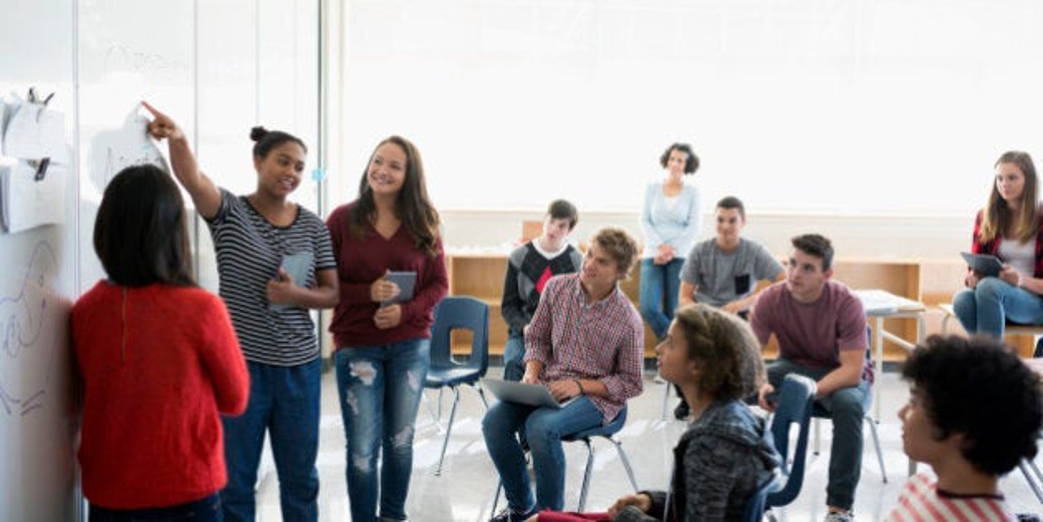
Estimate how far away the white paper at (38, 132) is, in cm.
195.8
